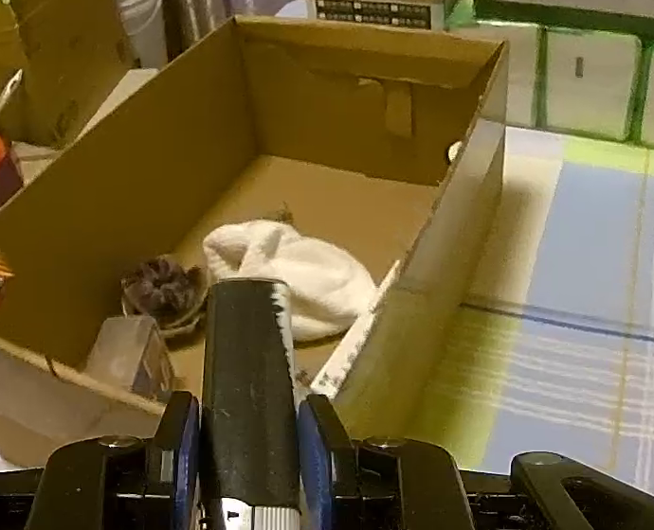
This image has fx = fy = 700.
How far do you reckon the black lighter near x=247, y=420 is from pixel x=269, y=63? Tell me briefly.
They're about 438 mm apart.
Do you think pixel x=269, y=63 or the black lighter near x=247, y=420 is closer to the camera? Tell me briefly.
The black lighter near x=247, y=420.
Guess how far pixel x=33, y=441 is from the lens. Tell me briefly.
Close to 330 mm.
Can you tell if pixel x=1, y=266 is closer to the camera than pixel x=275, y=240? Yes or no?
yes
